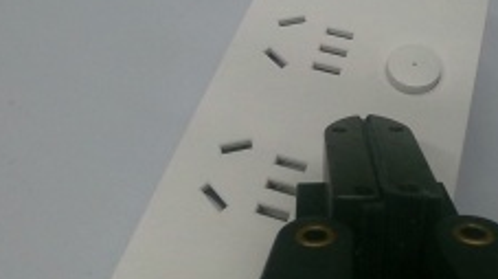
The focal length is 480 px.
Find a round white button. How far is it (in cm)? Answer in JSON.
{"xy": [413, 69], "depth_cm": 12.2}
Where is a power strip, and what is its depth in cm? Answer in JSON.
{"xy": [319, 73], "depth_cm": 12.4}
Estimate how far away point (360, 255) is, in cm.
7.5
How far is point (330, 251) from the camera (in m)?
0.067
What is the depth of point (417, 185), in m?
0.075
